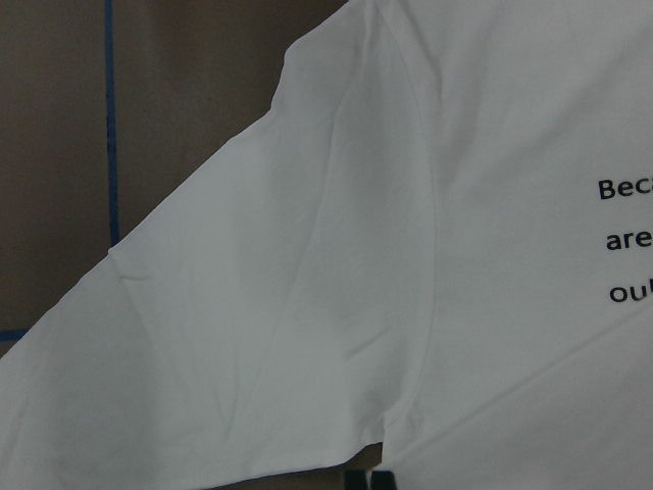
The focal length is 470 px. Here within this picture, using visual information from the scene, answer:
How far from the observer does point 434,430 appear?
23.4 centimetres

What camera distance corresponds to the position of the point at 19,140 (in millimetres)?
447

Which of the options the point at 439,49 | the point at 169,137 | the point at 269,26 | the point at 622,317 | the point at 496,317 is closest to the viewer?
the point at 622,317

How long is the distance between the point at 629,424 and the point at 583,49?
0.552 ft

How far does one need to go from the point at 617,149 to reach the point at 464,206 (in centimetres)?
7.1

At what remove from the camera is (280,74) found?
1.006 ft

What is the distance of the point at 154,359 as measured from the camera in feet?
1.11

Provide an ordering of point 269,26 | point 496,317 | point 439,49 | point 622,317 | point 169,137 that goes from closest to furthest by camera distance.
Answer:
point 622,317, point 496,317, point 439,49, point 269,26, point 169,137

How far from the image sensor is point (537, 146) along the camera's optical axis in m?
0.23

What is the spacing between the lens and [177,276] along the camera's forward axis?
33.4cm

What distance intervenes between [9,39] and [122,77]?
7.60 inches

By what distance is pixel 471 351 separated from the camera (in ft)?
0.76

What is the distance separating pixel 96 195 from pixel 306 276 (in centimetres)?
21.2

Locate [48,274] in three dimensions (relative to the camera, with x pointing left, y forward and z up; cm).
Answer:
(24.2, 40.8, -2.6)

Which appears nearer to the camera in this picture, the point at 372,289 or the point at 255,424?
the point at 372,289

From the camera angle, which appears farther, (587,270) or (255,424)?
(255,424)

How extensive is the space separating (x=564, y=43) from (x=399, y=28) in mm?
87

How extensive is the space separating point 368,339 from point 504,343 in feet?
0.23

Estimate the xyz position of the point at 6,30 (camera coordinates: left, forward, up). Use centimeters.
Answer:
(32.6, 47.6, 21.7)

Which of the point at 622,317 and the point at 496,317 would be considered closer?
the point at 622,317

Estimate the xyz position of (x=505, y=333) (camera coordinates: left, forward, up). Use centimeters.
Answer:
(-8.5, 22.6, -4.3)

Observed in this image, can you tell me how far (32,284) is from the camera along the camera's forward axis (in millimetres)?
418

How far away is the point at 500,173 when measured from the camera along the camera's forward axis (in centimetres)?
23.3
